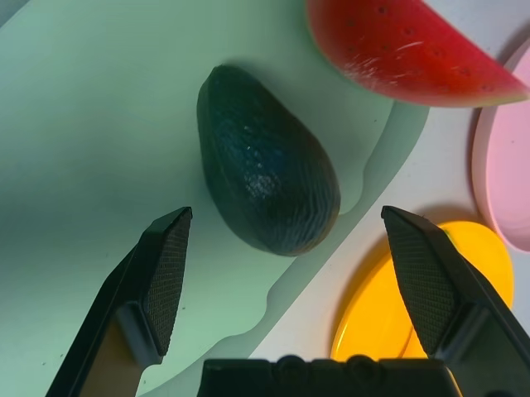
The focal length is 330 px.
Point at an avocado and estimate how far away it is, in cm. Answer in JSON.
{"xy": [265, 170], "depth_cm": 14.8}
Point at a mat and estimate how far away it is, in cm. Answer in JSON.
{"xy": [83, 123], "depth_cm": 14.9}
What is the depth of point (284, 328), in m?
0.211
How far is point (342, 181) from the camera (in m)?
0.207
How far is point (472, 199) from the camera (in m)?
0.257
